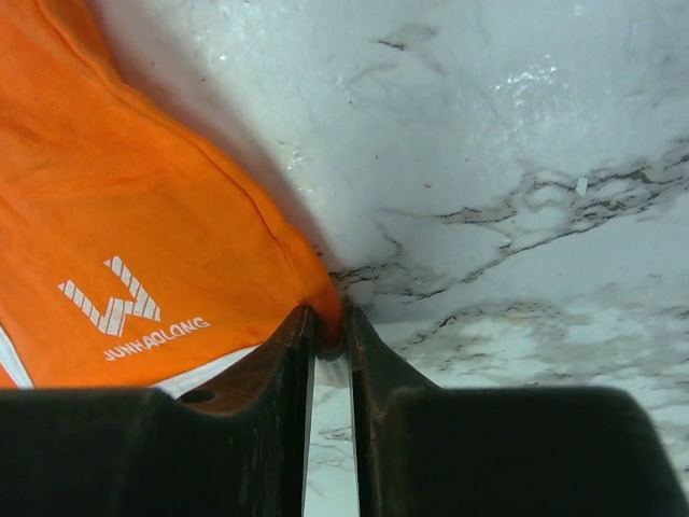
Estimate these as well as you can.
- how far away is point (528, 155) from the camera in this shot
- 11.2 centimetres
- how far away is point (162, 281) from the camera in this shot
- 15.1 centimetres
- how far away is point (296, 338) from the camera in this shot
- 10.8 centimetres
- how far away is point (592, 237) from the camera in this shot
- 12.1 centimetres
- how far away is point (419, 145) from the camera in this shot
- 11.5 centimetres
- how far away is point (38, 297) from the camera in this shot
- 16.6 centimetres
